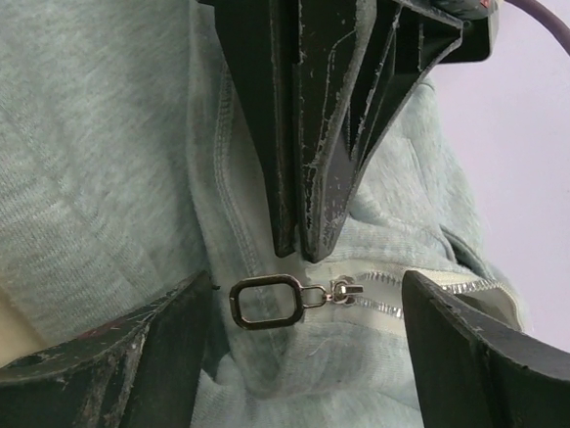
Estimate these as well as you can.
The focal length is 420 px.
The z-distance from the camera to point (156, 374) is 9.5 centimetres.
Of point (437, 150) and point (284, 406), the one sitting further away is point (437, 150).
Point (437, 150) lies at a distance from point (322, 381) of about 29.1 centimetres.
The segment joining point (311, 195) and point (234, 196) has a length of 4.7 centimetres.
Point (311, 195) is at a depth of 12.7 centimetres.
The photo places point (554, 403) at a depth of 5.2 centimetres.
The photo places point (322, 381) at a depth of 15.4 centimetres.
